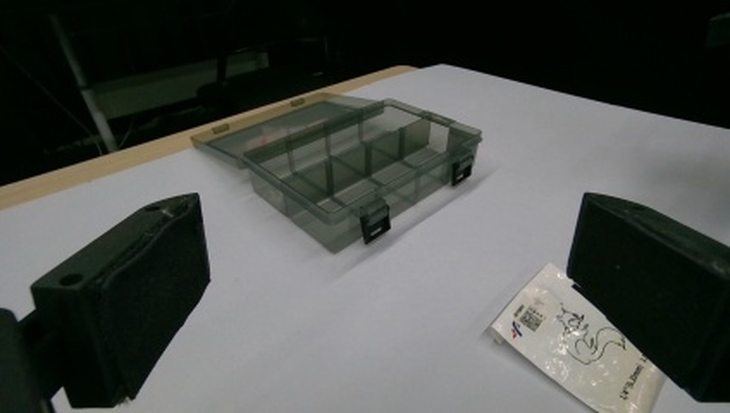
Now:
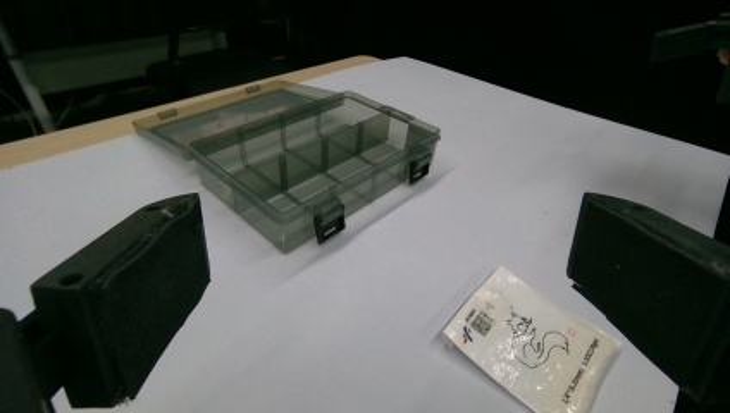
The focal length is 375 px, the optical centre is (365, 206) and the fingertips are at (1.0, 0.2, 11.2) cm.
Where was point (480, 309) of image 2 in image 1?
[528, 305]
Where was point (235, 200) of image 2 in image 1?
[285, 205]
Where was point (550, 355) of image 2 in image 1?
[605, 351]
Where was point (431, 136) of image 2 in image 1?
[472, 138]
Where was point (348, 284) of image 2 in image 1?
[395, 282]
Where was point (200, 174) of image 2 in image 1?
[253, 182]
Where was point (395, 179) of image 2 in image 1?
[437, 182]
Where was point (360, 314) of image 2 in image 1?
[408, 309]
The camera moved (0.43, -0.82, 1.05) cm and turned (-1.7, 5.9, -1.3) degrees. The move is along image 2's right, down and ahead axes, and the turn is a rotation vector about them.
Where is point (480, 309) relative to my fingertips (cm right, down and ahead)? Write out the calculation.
Same point in image 1: (528, 305)
Lens distortion: small
Corrected for the turn = (528, 305) rotated by (1.7, -5.9, 1.3) degrees = (481, 293)
Shift in y = 293 − 309 = -16 px
Pixels from centre = 293 − 206 = 87 px
Depth = (focal length × move down − pixels from centre × move ahead) ÷ shift = (375 × (-0.82) − 87 × 1.05) ÷ (-16) = (-307.5 − 91.35) ÷ (-16) = -398.85 ÷ (-16) = 24.9 cm
Right of the camera = (x − centre x) × depth ÷ focal length = (480 − 365) × 24.9 ÷ 375 = 7.6 cm
Down from the camera = (y − centre y) × depth ÷ focal length = (309 − 206) × 24.9 ÷ 375 = 6.8 cm
Offset = (right, down, depth) − fingertips = (7.6, 6.8, 24.9) − (1.0, 0.2, 11.2) = (6.6, 6.6, 13.7) cm
Between the fingers? no
